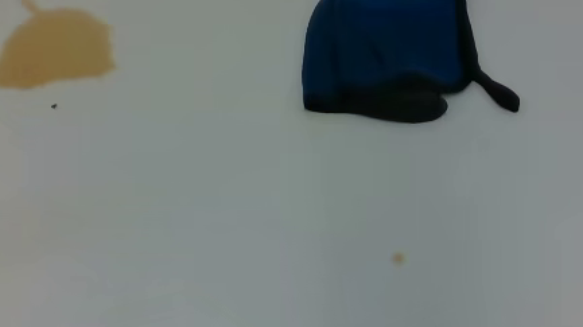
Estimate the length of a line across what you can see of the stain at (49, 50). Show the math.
True size ≈ 8.6 cm
Edge pixels: (7, 39), (113, 68)
Apparent size = √((113 − 7)² + (68 − 39)²) = 110 px
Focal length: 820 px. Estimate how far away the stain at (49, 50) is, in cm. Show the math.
Distance = focal length × true size ÷ apparent size = 820 × 8.6 ÷ 110 = 64.1 cm
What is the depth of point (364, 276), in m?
0.51
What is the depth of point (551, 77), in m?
0.59
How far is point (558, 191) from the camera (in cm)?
53.9
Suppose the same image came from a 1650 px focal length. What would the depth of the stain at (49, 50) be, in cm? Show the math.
Distance = focal length × true size ÷ apparent size = 1650 × 8.6 ÷ 110 = 129.0 cm
